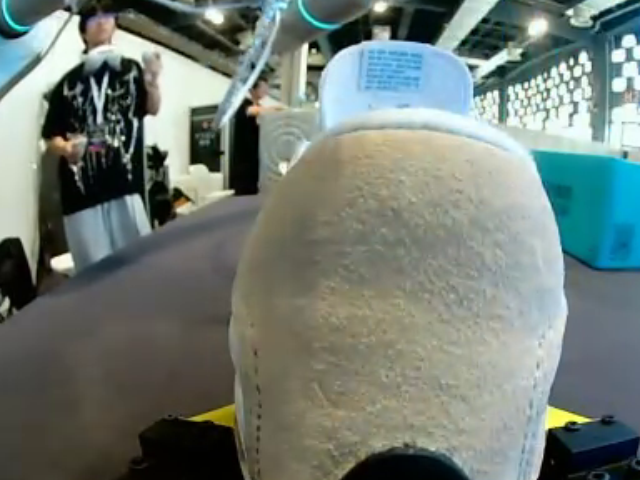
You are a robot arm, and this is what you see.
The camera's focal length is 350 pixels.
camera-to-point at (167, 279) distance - 0.34 m
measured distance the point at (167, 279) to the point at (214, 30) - 6.82 m
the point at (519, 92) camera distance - 5.95 m
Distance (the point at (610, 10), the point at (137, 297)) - 7.18 m
